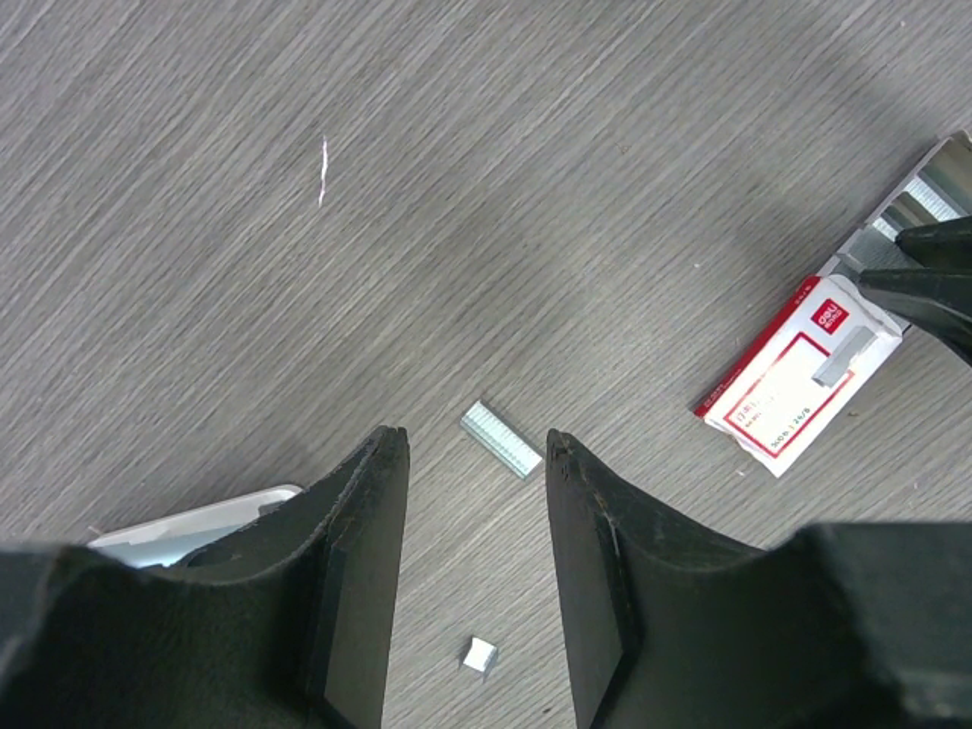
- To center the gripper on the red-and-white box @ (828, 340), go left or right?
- Right
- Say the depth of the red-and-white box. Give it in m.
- 0.216 m
